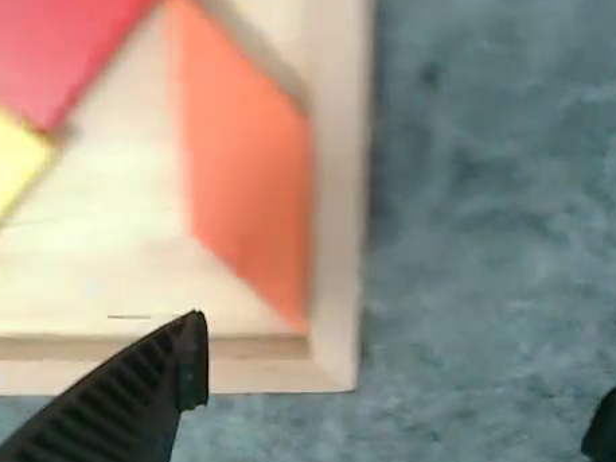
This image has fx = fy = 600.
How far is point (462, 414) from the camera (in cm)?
15.8
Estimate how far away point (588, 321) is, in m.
0.15
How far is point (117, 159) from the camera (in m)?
0.13
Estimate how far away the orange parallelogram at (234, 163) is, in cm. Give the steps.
Actual size ~ 2.7 cm
Edges: (185, 165), (312, 160)
Size in pixels = sqrt((312 - 185)**2 + (165 - 160)**2) = 127 px
Depth = focal length * actual size / size in pixels = 600 * 2.7 / 127 = 12.8 cm
